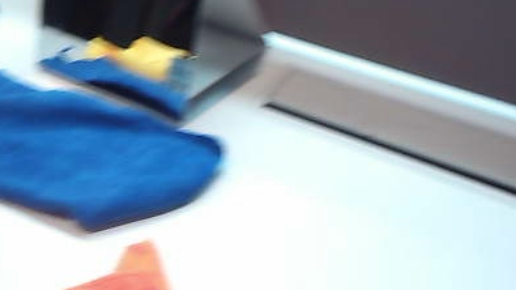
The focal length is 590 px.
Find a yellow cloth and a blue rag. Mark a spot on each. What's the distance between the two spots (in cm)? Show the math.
Yellow cloth: pixel (148, 56), depth ≈ 62.7 cm
Blue rag: pixel (93, 161), depth ≈ 55.6 cm
Gap in the image plane ≈ 11.4 cm
Depth gap = 62.7 − 55.6 = 7.1 cm
Straight-line distance = √(gap in the image plane² + depth gap²) = √(11.4² + 7.1²) = 13.4 cm
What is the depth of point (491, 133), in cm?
65.5
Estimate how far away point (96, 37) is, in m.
0.647
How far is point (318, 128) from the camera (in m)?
0.637
